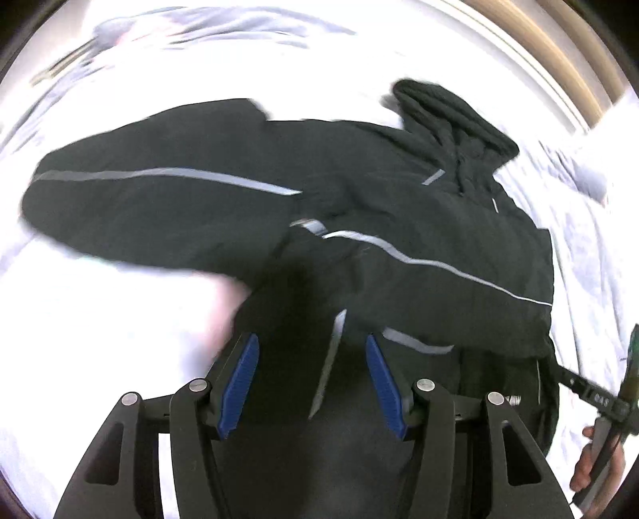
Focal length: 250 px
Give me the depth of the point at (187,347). 0.185 m
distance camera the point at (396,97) 0.336 m
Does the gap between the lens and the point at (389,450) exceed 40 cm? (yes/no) no
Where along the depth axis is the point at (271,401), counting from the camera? 0.172 m
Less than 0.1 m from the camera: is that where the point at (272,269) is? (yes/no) no
